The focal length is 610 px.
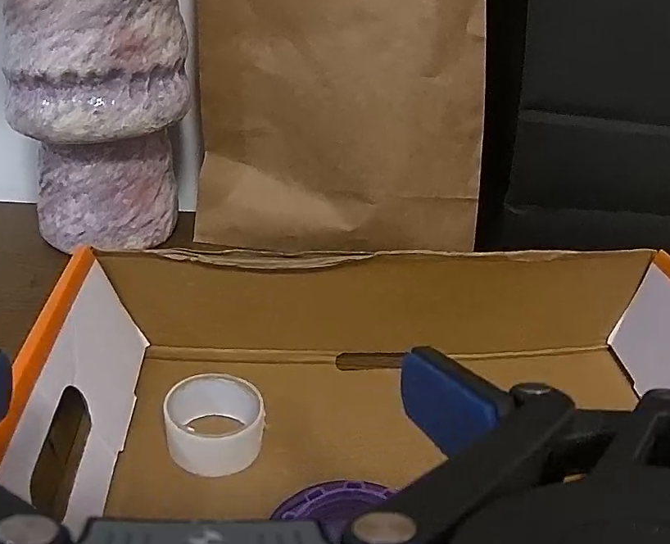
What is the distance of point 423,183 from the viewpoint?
41.3 centimetres

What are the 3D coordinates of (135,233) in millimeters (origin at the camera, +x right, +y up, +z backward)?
(-137, 26, -407)

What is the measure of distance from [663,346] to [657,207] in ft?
0.407

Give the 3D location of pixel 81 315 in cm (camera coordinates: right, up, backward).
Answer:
(-11.1, -2.1, -25.5)

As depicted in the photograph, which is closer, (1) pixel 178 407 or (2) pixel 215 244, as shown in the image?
(1) pixel 178 407

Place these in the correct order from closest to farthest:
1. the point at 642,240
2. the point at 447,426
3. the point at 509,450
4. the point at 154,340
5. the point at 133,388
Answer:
the point at 509,450 < the point at 447,426 < the point at 133,388 < the point at 154,340 < the point at 642,240

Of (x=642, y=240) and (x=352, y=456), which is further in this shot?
(x=642, y=240)

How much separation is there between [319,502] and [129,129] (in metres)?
0.251

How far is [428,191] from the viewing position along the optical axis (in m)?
0.415

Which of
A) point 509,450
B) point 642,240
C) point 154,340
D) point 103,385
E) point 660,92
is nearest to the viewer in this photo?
point 509,450

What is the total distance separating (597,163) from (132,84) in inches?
11.98

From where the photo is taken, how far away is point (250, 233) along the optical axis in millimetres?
433

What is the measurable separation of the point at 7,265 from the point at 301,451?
25.8 centimetres

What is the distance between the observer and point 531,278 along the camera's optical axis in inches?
12.72

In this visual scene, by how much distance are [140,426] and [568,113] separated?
1.006 ft

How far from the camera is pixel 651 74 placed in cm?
34.7

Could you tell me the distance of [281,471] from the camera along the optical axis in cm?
26.4

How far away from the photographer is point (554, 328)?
1.127 feet

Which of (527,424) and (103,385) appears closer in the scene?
(527,424)

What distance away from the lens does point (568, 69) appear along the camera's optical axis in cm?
34.7

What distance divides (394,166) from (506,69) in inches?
3.97

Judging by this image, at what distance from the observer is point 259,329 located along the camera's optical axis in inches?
12.68

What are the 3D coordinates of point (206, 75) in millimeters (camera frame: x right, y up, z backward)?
(-88, 138, -410)
